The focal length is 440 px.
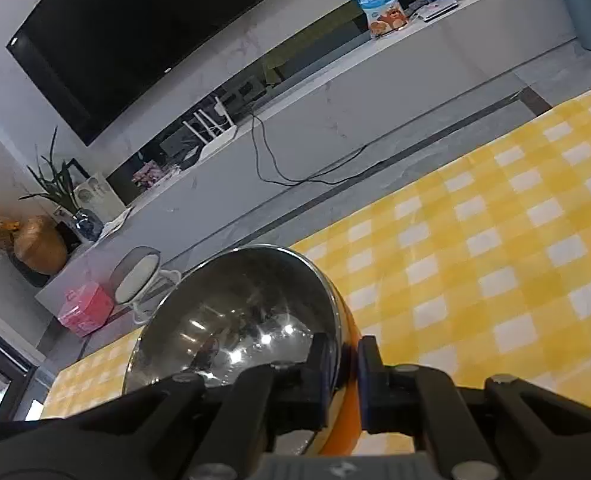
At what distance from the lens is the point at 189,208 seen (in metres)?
1.88

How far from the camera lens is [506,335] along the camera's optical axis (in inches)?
11.35

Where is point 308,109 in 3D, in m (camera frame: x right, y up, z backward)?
(0.041, 0.471, -1.572)

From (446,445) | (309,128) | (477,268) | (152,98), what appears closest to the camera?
(446,445)

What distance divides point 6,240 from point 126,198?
862 mm

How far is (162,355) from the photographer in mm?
189

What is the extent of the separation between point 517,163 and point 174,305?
369 millimetres

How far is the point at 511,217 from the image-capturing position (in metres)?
0.36

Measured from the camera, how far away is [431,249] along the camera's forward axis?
40.7 cm

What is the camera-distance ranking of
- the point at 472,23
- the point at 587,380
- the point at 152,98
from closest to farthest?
the point at 587,380 < the point at 472,23 < the point at 152,98

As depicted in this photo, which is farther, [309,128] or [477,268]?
[309,128]

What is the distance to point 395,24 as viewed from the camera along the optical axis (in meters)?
1.50

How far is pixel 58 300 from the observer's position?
2.34 meters

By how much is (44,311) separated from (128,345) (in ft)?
7.51

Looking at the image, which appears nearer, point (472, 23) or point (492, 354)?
point (492, 354)

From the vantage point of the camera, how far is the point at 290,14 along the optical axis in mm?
1590

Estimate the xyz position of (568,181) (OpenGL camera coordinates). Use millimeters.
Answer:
(243, 53, -345)

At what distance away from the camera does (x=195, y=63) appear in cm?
173.8

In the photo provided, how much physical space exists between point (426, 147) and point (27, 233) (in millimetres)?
2087

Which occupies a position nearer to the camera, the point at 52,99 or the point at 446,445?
the point at 446,445

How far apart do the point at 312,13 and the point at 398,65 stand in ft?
1.40

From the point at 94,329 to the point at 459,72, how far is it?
6.602ft

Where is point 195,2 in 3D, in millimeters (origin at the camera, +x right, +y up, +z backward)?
(-402, 898, -1497)
